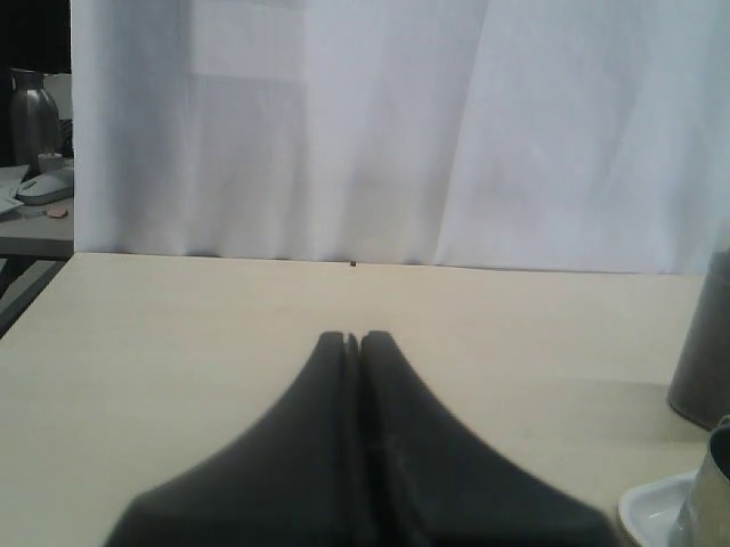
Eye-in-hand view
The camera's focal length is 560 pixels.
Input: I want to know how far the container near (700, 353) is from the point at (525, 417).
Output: About 150 mm.
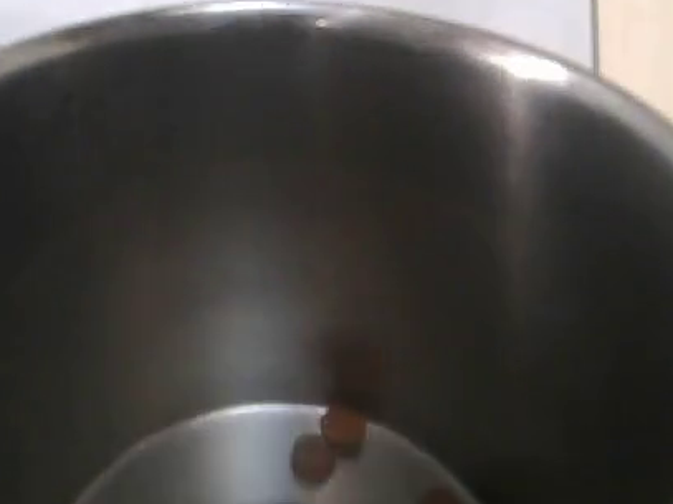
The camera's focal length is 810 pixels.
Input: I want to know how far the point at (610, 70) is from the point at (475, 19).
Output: About 92 mm.
